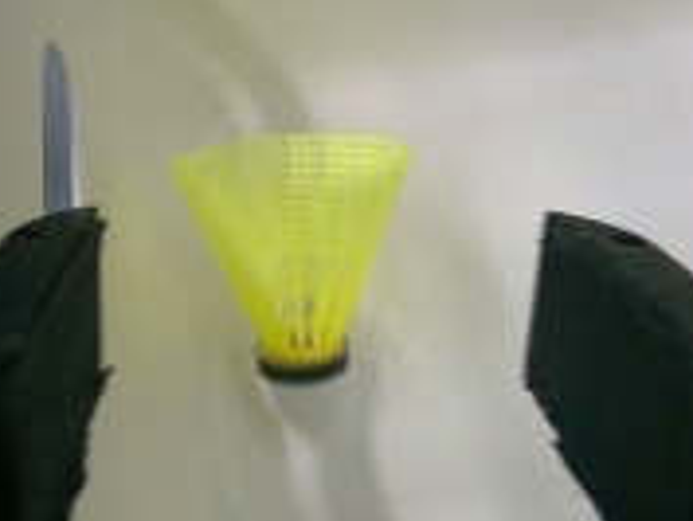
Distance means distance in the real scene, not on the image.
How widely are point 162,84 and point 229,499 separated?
12.5 centimetres

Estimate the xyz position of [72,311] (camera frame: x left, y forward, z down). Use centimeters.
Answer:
(2.8, 8.4, 0.5)

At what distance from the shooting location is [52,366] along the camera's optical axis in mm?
78

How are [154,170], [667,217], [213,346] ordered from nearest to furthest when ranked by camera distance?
1. [154,170]
2. [213,346]
3. [667,217]

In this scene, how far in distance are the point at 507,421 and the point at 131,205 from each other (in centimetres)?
12.7

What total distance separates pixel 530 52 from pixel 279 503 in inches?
6.72

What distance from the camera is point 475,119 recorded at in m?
0.30

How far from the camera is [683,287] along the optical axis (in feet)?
0.29

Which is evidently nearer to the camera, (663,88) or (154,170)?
(154,170)

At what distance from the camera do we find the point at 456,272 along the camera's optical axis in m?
0.28

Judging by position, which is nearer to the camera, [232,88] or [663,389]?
[663,389]

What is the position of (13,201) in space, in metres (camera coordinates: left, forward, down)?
(0.062, 0.151, -0.011)

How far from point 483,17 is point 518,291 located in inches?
3.60

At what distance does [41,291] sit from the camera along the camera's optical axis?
0.08m

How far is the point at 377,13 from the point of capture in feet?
0.91

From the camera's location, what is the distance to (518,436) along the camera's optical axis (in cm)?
25.9

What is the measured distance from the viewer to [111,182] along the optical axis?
0.21m

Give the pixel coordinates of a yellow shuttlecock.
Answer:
(295, 233)
